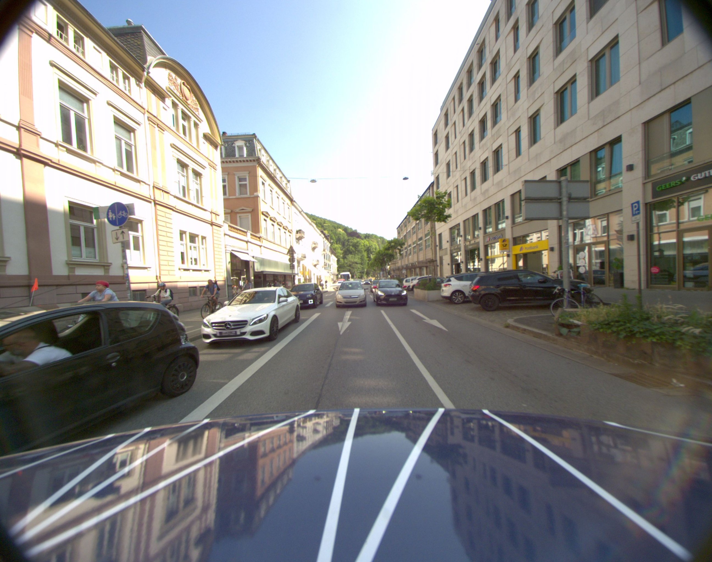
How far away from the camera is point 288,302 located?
8.94 m

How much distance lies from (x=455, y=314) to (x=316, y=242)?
4793 cm

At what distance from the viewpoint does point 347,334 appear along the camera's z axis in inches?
301

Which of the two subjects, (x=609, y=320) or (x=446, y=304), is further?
(x=446, y=304)

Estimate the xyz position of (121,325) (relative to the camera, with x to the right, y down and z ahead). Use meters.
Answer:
(-2.92, 0.52, 3.09)

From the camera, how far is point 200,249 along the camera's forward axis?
1640 cm

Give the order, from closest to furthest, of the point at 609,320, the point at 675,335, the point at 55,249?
1. the point at 675,335
2. the point at 609,320
3. the point at 55,249

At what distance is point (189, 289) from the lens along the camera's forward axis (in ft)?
50.1

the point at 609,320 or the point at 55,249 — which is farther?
the point at 55,249

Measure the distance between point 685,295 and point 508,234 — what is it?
12.8 meters

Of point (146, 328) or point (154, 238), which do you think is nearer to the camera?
point (146, 328)

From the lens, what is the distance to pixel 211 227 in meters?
17.7

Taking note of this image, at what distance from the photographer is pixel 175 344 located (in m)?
3.65

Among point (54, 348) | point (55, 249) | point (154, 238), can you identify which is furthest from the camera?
point (154, 238)

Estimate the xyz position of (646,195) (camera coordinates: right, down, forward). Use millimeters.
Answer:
(13109, -4019, 11353)

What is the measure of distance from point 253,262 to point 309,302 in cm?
1292

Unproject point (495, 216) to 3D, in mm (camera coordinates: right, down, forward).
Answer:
(13073, -6404, 23714)

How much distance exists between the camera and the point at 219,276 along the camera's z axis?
60.1 ft

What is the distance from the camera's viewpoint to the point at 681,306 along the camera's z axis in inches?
327

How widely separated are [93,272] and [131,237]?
8.39 feet

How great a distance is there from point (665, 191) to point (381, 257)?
36.6 m

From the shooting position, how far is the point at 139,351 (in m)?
3.14

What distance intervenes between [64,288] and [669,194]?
2363 cm
